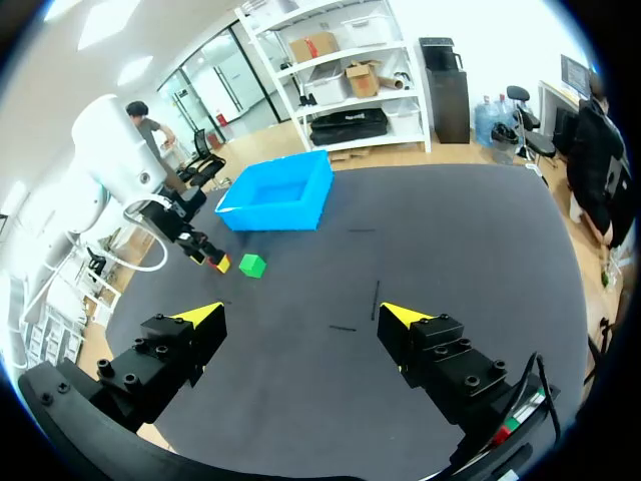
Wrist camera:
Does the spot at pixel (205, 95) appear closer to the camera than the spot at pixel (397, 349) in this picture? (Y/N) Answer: N
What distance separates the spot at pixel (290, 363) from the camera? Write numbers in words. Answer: twenty-four centimetres
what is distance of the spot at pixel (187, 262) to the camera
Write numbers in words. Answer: forty-eight centimetres
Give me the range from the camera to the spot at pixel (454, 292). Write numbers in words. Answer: twenty-two centimetres
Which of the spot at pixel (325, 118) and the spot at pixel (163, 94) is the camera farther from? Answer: the spot at pixel (163, 94)
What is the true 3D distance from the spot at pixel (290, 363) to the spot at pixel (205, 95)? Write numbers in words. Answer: four hundred forty-eight centimetres
